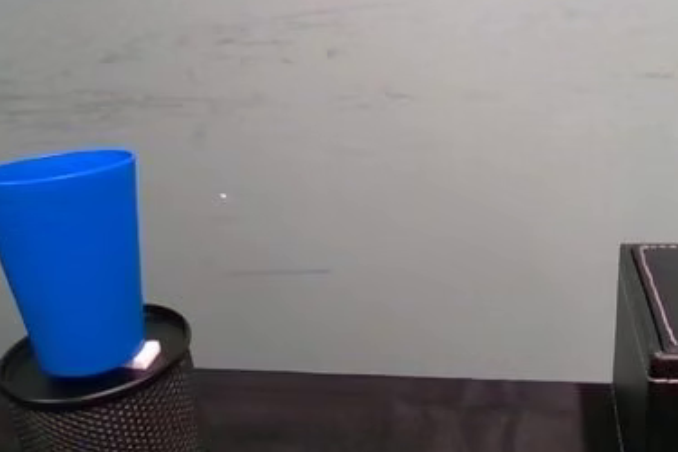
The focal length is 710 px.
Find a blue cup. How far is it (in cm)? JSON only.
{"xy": [58, 212], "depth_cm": 24.8}
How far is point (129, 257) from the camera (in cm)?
27.5
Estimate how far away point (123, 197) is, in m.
0.265
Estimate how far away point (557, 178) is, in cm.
67.8
